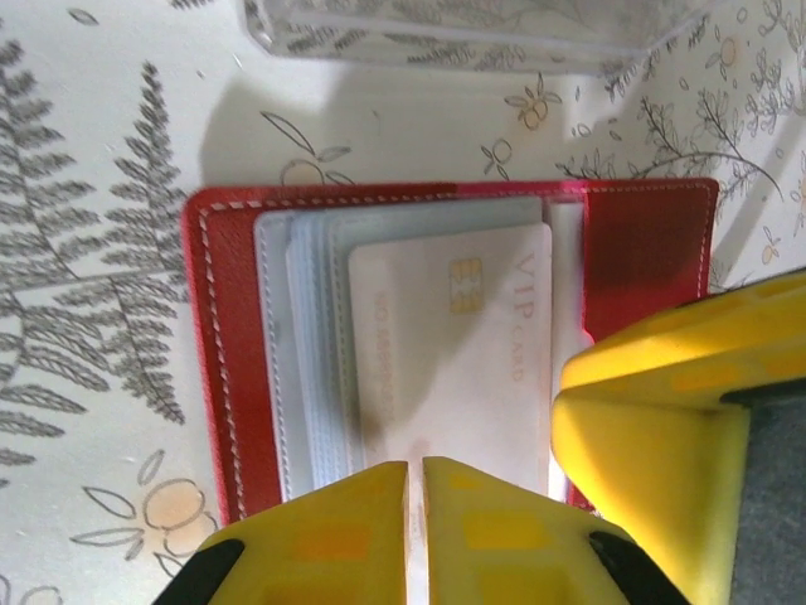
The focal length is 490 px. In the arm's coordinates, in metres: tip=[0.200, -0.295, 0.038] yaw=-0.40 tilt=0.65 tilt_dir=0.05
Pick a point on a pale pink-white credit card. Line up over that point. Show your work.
Pale pink-white credit card: at (441, 340)
Going straight down, the gripper lands at: (392, 464)
Gap right in the image ≈ 0.011 m
Gap up in the image ≈ 0.024 m
Image right, in the arm's axes = (cos(yaw), sin(yaw)) = (cos(-0.40), sin(-0.40)) = (0.921, -0.389)
Image up, in the arm's axes = (-sin(yaw), cos(yaw)) = (0.389, 0.921)
Move = gap right * image right + gap up * image up = 0.011 * (0.921, -0.389) + 0.024 * (0.389, 0.921) = (0.019, 0.018) m
New position = tip + move = (0.200, -0.295) + (0.019, 0.018) = (0.219, -0.277) m
Distance to move = sqrt(0.019^2 + 0.018^2) = 0.026 m
Lined up to begin with (within 0.02 m)? 0.026 >= 0.02, so no
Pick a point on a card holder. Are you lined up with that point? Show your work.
Card holder: at (234, 353)
Going straight down, the gripper lands at: (392, 464)
Gap right in the image ≈ -0.027 m
Gap up in the image ≈ 0.025 m
Image right, in the arm's axes = (cos(yaw), sin(yaw)) = (cos(-0.40), sin(-0.40)) = (0.921, -0.389)
Image up, in the arm's axes = (-sin(yaw), cos(yaw)) = (0.389, 0.921)
Move = gap right * image right + gap up * image up = -0.027 * (0.921, -0.389) + 0.025 * (0.389, 0.921) = (-0.015, 0.034) m
New position = tip + move = (0.200, -0.295) + (-0.015, 0.034) = (0.185, -0.261) m
Distance to move = sqrt((-0.015)^2 + 0.034^2) = 0.037 m
Lined up (within 0.02 m)? 0.037 >= 0.02, so no
